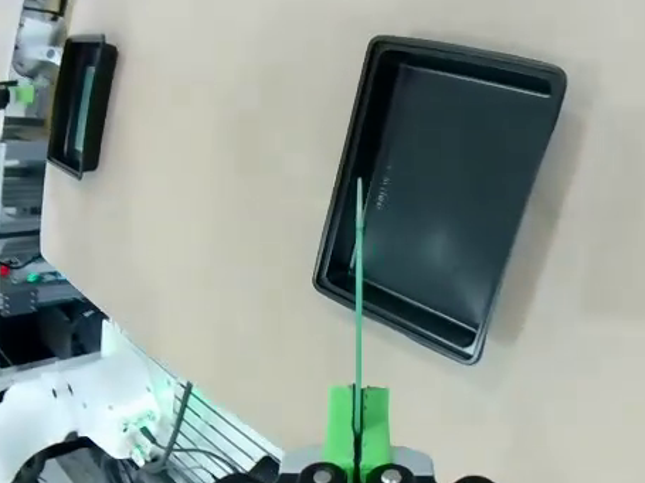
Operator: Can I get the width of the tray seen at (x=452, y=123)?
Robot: ~13.0 cm.
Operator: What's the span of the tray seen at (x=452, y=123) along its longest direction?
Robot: ~19.1 cm.
